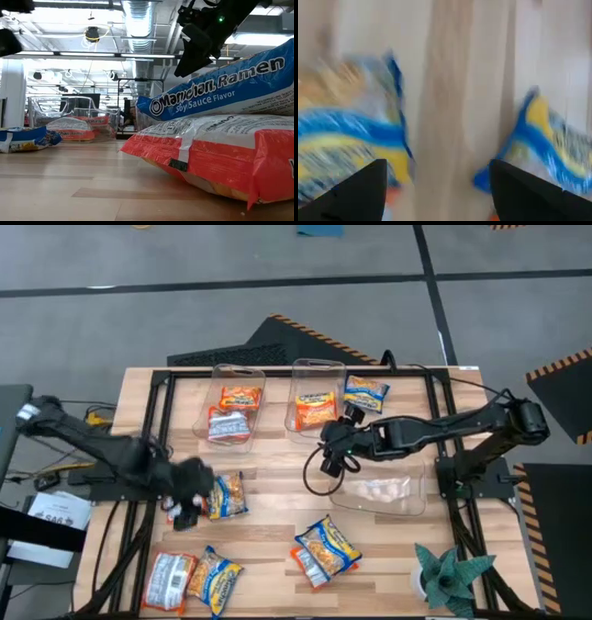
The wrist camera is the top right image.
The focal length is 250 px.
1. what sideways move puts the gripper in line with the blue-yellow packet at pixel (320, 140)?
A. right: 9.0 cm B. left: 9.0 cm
B. left: 9.0 cm
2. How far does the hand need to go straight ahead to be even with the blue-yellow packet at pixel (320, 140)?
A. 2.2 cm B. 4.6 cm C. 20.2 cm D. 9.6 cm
D. 9.6 cm
